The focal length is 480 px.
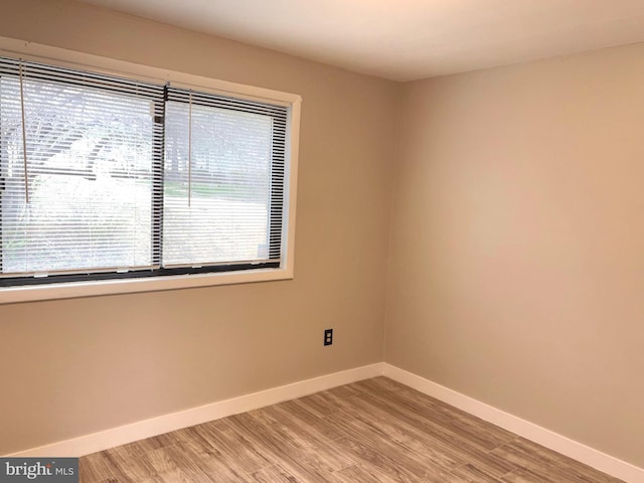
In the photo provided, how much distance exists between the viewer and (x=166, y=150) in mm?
2646

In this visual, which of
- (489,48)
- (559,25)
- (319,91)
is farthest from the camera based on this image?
(319,91)

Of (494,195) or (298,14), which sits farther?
(494,195)

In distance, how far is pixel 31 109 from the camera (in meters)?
2.24

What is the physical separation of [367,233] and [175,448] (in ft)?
6.26

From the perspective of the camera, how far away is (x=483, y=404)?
317 centimetres

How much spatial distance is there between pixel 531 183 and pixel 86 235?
8.19 ft

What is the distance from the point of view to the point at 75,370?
2.44m

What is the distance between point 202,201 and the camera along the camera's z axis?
282 centimetres

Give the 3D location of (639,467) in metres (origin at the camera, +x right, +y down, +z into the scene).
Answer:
(1.63, 1.16, 2.49)

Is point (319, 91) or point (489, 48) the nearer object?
point (489, 48)

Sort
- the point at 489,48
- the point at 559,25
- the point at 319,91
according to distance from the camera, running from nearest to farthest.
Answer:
the point at 559,25 → the point at 489,48 → the point at 319,91

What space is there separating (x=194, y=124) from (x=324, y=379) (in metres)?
1.97

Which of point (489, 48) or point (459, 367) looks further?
point (459, 367)

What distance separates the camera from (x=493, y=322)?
310 centimetres

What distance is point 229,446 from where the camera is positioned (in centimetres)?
266

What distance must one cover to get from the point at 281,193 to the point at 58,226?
1315 millimetres

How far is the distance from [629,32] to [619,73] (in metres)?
0.25

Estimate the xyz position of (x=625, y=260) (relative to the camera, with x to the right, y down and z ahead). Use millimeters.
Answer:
(1575, 97, 2514)

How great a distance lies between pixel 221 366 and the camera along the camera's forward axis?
2.97m

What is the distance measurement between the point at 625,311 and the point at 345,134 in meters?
1.99

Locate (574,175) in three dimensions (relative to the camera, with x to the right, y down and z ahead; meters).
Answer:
(1.40, -0.37, 2.69)

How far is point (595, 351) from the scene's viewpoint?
8.65ft
